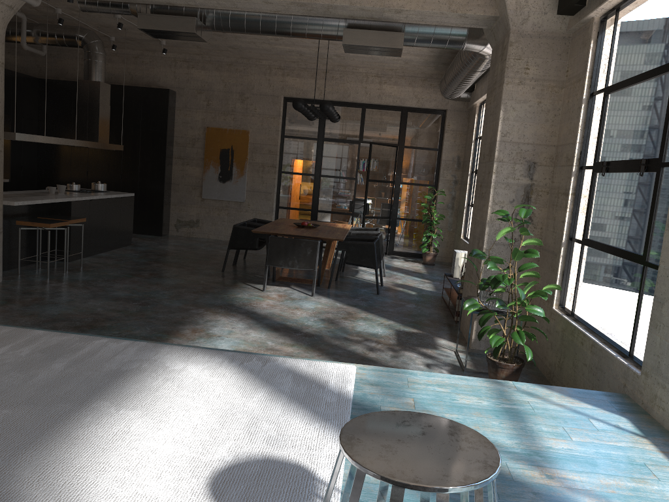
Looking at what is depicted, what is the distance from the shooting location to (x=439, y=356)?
5.57 metres

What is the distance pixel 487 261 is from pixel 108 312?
3.89m

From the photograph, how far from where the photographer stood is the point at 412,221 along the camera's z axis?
12342 mm

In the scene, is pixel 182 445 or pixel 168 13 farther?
pixel 168 13

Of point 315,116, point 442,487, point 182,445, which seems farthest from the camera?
point 315,116

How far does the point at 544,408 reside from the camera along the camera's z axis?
327 cm

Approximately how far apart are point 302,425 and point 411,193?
9882 millimetres

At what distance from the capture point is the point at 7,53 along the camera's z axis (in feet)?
40.4

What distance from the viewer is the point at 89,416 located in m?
2.64

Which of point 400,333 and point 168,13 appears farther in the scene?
point 168,13

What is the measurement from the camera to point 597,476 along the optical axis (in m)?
2.53

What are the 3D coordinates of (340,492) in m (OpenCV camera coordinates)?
(0.02, 0.92, 2.21)

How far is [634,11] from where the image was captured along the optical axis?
426cm

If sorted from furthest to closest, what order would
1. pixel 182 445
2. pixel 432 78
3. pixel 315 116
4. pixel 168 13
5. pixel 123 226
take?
pixel 432 78 → pixel 123 226 → pixel 315 116 → pixel 168 13 → pixel 182 445

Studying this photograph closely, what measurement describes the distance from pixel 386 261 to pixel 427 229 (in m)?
1.05

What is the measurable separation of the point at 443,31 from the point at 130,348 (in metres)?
4.88

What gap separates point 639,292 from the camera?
12.2 ft

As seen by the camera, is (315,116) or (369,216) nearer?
(315,116)

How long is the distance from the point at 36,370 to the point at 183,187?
9.61 m

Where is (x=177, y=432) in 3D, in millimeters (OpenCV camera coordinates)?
(-697, 804, 2569)

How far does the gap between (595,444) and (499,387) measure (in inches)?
29.2

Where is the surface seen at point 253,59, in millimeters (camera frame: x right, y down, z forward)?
(-1656, -3935, 11890)

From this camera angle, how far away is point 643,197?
383 centimetres
